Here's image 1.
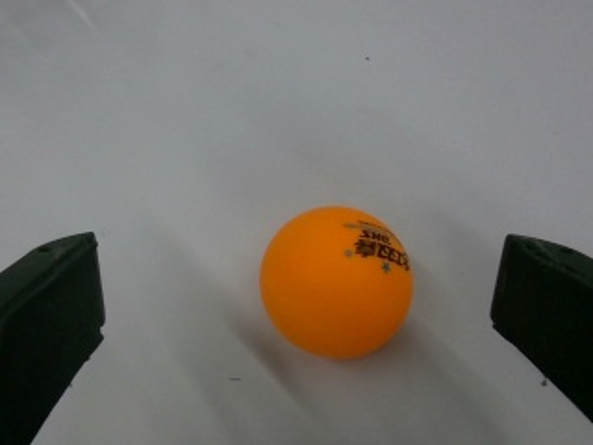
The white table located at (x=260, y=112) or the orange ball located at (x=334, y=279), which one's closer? orange ball
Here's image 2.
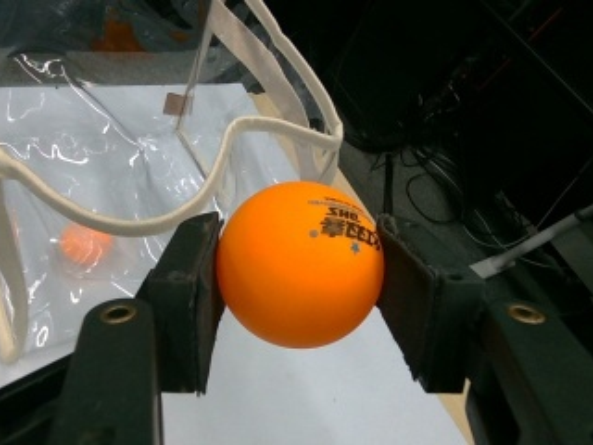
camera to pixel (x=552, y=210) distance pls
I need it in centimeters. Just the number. 158.8
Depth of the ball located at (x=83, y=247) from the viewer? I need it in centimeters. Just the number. 33.6
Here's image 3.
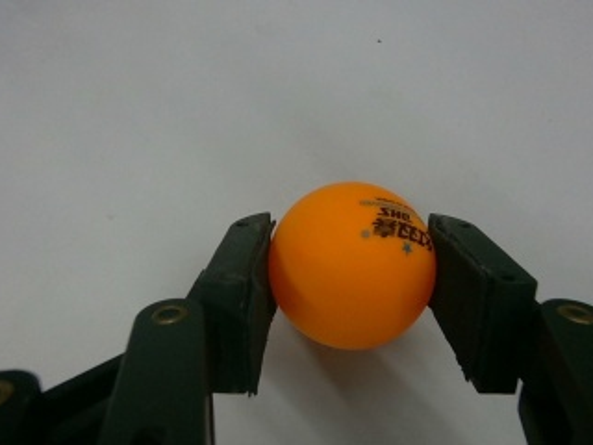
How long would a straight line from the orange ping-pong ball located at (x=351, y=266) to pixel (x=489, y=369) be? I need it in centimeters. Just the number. 3.3
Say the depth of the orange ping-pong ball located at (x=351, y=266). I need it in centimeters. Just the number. 7.6
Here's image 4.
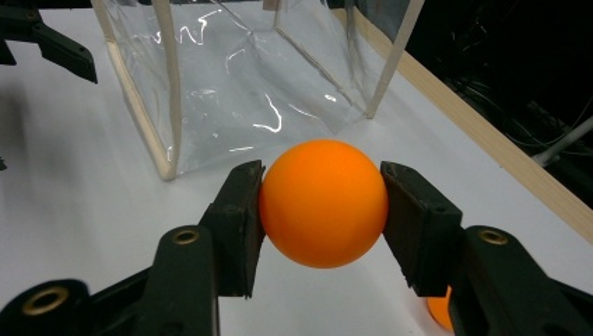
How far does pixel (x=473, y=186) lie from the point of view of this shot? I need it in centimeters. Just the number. 32.2
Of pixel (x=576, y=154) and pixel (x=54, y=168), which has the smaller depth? pixel (x=54, y=168)
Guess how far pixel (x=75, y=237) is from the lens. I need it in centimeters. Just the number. 20.9
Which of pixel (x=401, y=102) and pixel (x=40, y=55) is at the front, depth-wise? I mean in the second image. pixel (x=40, y=55)
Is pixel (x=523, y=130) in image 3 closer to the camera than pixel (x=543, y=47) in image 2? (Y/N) Y
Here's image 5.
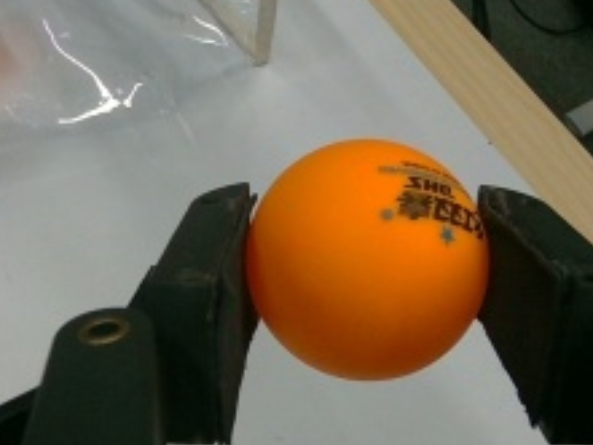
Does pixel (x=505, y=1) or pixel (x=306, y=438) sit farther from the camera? pixel (x=505, y=1)
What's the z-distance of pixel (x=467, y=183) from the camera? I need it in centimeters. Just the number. 37.0
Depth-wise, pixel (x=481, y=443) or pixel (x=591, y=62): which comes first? pixel (x=481, y=443)
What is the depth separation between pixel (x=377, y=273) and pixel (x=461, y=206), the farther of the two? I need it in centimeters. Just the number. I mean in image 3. 6.2
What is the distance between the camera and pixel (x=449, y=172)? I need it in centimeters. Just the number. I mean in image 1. 14.6
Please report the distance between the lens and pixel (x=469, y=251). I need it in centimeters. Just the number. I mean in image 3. 7.9
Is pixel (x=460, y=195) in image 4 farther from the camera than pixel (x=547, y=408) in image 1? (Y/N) Y
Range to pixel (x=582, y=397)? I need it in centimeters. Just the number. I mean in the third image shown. 4.9
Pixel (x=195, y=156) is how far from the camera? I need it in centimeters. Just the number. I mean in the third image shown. 14.3
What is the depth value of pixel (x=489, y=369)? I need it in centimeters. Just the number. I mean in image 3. 7.4
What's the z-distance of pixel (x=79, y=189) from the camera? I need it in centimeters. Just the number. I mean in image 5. 30.2
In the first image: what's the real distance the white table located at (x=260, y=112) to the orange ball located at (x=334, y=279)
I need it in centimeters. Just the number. 8.8
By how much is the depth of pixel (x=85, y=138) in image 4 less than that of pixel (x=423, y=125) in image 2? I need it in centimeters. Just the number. 153.0
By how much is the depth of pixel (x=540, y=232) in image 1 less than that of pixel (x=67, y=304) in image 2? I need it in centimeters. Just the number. 17.1
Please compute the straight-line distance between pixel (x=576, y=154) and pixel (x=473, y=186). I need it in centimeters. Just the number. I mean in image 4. 152.1
